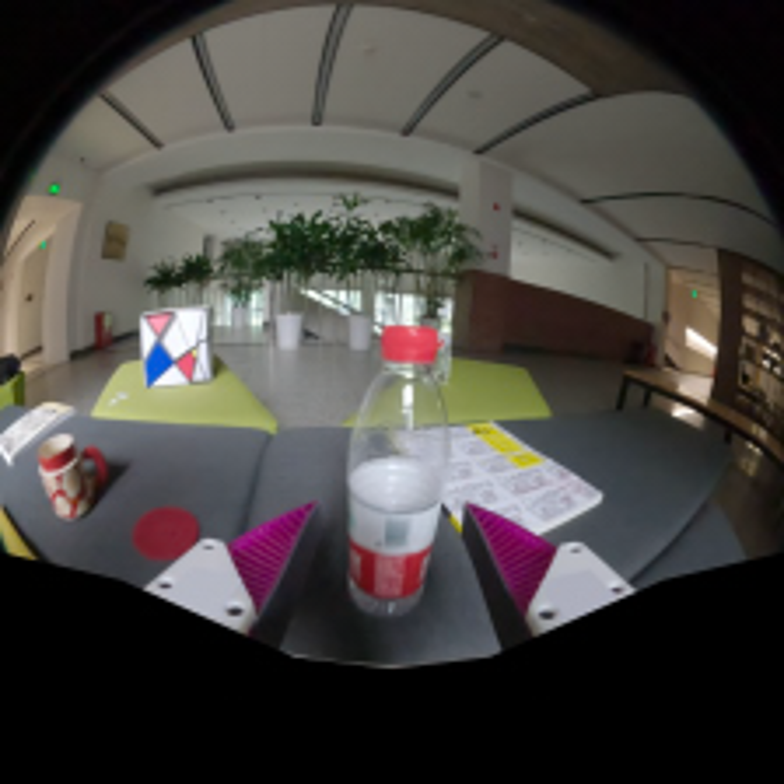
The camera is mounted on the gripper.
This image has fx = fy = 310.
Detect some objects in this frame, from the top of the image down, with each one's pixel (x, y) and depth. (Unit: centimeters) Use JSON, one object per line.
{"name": "green potted plant", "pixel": [435, 246], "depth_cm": 351.2}
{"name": "green potted plant", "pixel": [299, 250], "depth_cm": 311.3}
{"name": "green potted plant", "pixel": [362, 253], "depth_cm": 341.5}
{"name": "green potted plant", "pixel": [239, 267], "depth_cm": 498.9}
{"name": "green potted plant", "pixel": [197, 271], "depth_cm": 468.7}
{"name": "green potted plant", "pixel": [162, 281], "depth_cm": 441.6}
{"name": "colorful geometric box", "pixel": [176, 348], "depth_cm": 67.9}
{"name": "clear plastic bottle", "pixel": [397, 467], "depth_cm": 17.0}
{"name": "white and yellow paper", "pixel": [491, 467], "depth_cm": 44.7}
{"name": "red round coaster", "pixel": [169, 533], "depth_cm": 24.0}

